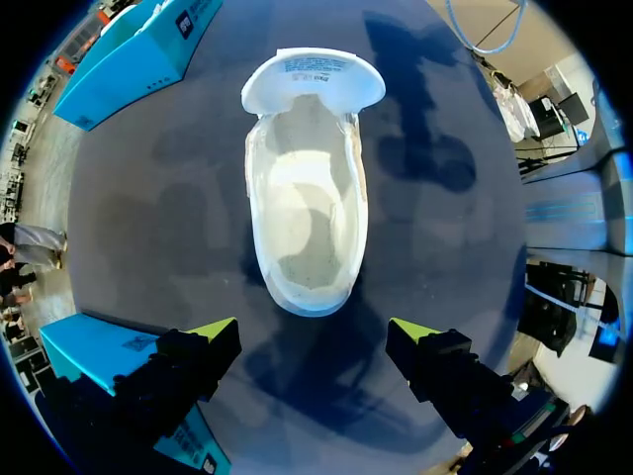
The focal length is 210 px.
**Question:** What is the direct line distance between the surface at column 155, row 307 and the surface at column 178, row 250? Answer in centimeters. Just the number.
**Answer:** 9.6

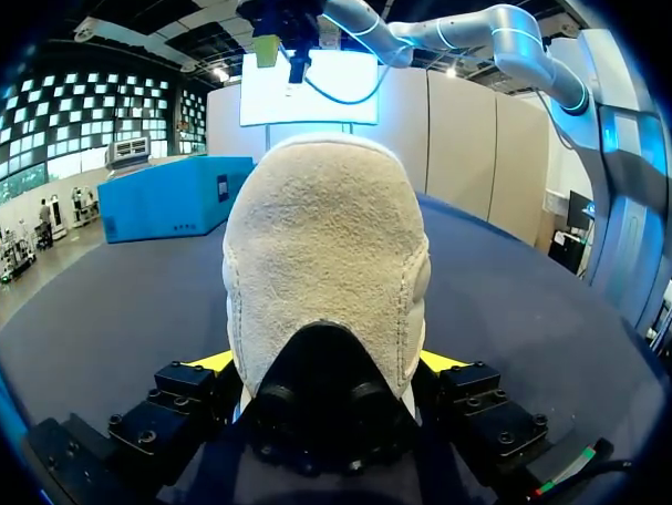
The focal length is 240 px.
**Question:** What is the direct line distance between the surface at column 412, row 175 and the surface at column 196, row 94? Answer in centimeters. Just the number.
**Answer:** 630.4

